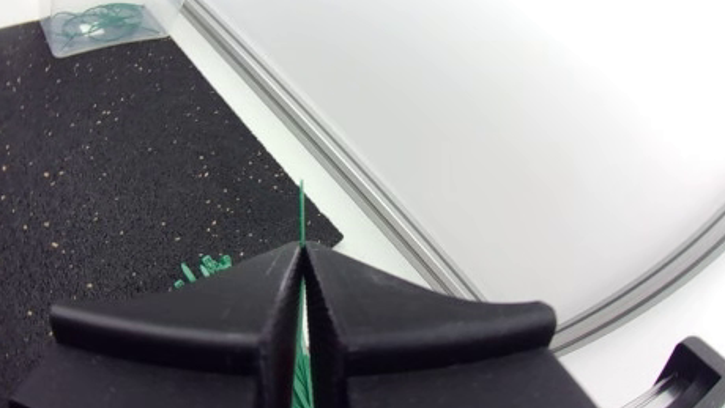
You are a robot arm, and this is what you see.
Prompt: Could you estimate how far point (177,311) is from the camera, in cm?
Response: ~4.4 centimetres

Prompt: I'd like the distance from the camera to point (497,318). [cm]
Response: ~4.5 centimetres

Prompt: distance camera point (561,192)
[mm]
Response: ~443 millimetres

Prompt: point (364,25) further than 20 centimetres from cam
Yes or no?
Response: yes

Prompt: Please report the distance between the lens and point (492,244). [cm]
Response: ~53.2 centimetres

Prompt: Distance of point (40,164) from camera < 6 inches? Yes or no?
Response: no

